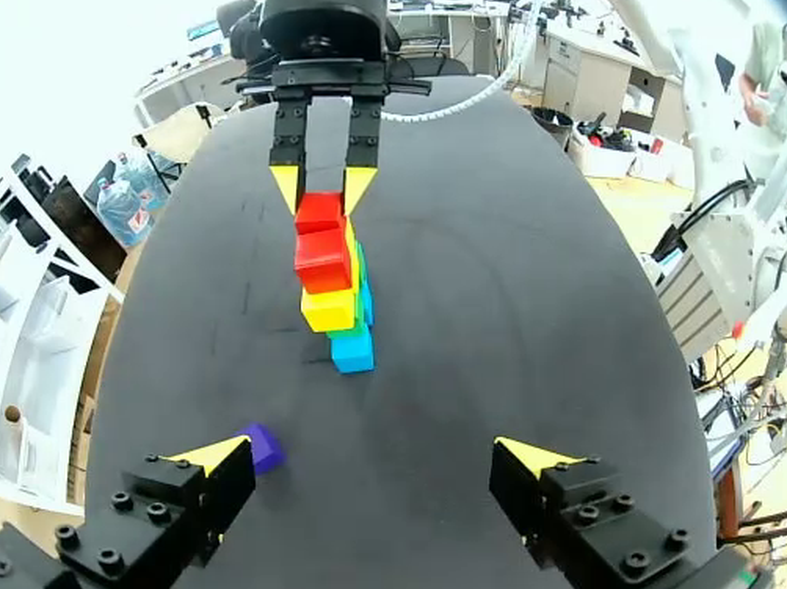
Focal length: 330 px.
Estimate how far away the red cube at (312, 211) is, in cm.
22.7
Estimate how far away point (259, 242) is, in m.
0.39
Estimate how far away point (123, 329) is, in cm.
35.0
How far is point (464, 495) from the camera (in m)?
0.22
